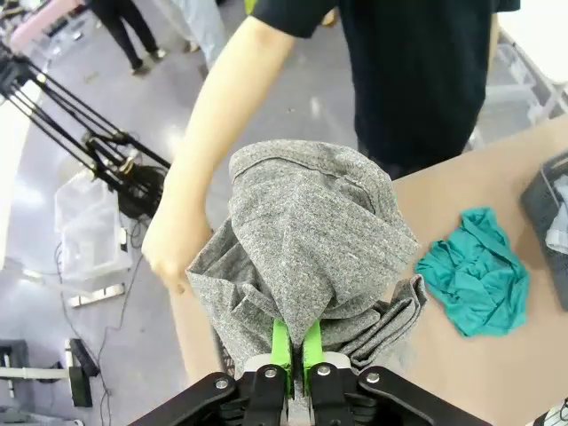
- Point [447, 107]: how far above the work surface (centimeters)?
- Relative to the work surface, the height of point [447, 107] is 12.2 centimetres.
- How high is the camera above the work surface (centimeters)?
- The camera is 61.1 centimetres above the work surface.
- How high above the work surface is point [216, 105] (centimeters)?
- Measured up from the work surface, point [216, 105] is at 34.1 centimetres.
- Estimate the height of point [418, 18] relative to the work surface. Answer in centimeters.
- Measured up from the work surface, point [418, 18] is at 31.2 centimetres.
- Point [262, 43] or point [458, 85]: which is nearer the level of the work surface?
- The one that's lower is point [458, 85].
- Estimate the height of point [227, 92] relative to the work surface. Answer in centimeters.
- Measured up from the work surface, point [227, 92] is at 34.3 centimetres.
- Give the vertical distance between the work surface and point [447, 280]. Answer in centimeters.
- Measured up from the work surface, point [447, 280] is at 3.8 centimetres.
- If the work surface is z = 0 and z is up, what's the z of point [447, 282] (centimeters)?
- Measured up from the work surface, point [447, 282] is at 3.6 centimetres.
